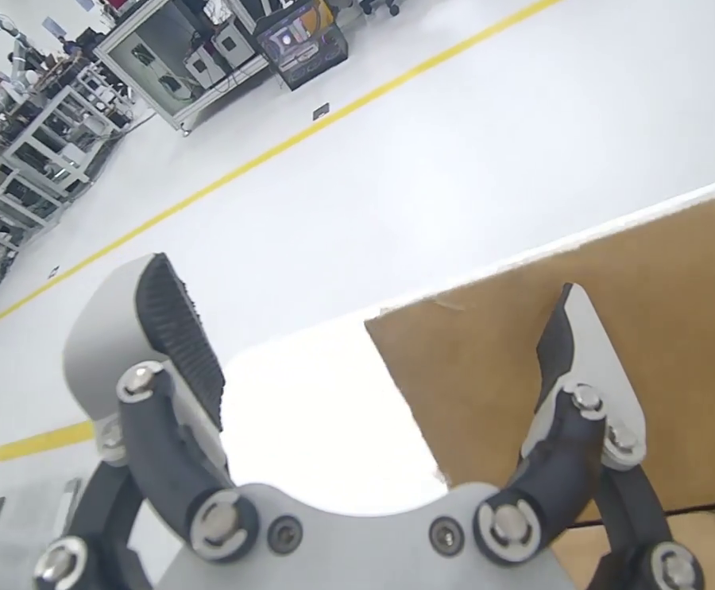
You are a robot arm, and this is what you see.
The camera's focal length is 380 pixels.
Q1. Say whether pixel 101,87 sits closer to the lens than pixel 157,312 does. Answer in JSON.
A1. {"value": false}

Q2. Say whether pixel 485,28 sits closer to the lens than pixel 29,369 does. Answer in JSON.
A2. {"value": true}

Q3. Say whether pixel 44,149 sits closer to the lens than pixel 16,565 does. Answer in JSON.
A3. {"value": false}

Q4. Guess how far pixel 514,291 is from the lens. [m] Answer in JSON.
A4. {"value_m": 0.13}

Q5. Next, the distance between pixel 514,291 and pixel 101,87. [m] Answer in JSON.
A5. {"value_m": 5.78}

